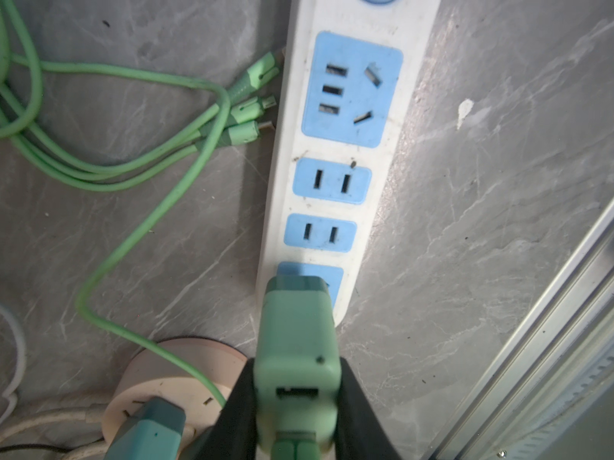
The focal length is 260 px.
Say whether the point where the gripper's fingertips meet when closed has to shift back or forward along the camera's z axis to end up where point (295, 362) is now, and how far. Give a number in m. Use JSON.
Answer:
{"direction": "back", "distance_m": 0.019}

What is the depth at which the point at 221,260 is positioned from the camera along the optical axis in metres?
0.156

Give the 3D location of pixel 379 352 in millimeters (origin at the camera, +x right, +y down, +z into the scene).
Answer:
(55, 89, 205)

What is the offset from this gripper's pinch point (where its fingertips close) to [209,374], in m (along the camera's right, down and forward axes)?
(-0.056, 0.034, 0.064)

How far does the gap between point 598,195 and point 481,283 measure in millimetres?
84

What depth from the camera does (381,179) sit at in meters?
0.116

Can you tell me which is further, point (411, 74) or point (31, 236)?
point (31, 236)

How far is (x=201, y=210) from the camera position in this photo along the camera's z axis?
0.142m

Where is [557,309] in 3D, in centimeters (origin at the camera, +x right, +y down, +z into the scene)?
(19.3, 5.7, 20.9)

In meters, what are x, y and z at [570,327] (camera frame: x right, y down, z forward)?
(0.213, 0.073, 0.220)

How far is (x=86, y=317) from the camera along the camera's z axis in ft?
0.516

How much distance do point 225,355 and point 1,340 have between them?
144 millimetres

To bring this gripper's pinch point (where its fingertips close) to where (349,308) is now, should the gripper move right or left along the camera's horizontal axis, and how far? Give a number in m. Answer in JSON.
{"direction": "right", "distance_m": 0.034}

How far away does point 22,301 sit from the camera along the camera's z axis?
0.151 m

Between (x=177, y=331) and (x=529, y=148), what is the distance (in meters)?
0.241

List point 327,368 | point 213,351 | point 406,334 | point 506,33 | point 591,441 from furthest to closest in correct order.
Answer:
point 591,441
point 406,334
point 213,351
point 506,33
point 327,368

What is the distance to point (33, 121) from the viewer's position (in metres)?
0.110

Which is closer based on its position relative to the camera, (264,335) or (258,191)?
(264,335)

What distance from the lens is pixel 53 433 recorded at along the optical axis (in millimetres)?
201

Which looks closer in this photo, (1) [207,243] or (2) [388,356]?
(1) [207,243]

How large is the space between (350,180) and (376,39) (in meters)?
0.049

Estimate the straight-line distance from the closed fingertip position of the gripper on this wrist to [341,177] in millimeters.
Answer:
76

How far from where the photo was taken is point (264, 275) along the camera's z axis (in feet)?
0.427

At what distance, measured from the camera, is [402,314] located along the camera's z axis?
0.628 ft

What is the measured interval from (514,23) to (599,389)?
12.12 inches

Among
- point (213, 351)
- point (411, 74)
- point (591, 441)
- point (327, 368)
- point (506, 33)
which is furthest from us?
point (591, 441)

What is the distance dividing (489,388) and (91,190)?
33.5 cm
